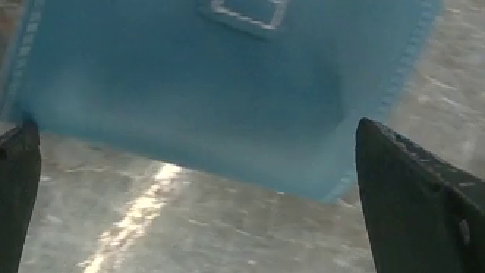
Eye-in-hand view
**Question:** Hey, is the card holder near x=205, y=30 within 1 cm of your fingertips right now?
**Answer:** nope

